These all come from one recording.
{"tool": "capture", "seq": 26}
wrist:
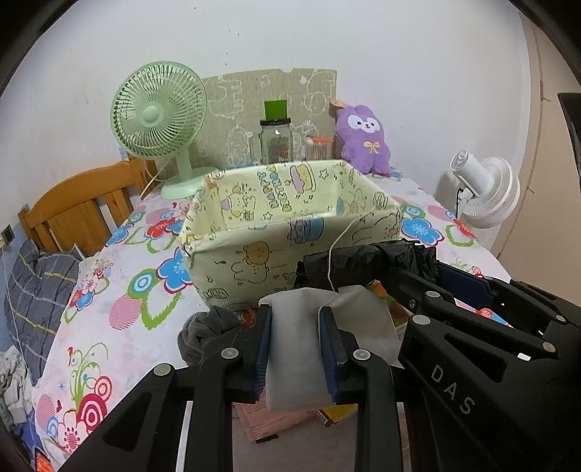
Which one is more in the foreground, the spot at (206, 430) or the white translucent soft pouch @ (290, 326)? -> The spot at (206, 430).
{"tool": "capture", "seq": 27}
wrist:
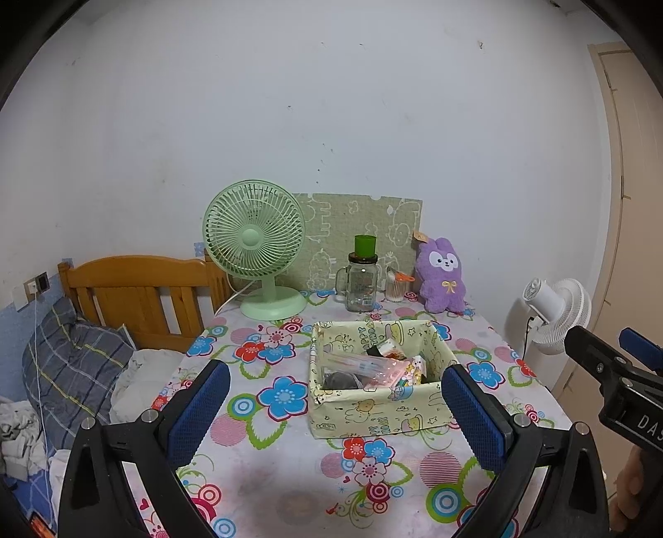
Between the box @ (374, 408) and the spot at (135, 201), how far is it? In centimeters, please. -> 90.0 cm.
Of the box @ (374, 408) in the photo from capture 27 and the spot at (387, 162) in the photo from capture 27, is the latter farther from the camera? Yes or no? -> Yes.
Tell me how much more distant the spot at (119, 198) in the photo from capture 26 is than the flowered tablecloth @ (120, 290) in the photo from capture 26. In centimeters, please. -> 31.9 cm.
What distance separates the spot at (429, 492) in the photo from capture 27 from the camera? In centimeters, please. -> 21.1 cm.
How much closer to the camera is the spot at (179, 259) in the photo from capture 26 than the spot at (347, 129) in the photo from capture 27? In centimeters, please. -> 30.0 cm.
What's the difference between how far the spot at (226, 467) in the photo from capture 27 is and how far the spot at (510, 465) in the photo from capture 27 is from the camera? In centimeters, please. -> 19.5 cm.
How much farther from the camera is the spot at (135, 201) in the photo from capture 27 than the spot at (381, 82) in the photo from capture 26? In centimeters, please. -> 14.0 cm.
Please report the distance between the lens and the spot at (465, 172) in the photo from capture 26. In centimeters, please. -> 51.8 cm.
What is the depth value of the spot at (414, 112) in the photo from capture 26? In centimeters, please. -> 54.1 cm.
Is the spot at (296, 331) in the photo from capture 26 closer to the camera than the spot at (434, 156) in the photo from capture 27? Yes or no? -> Yes.
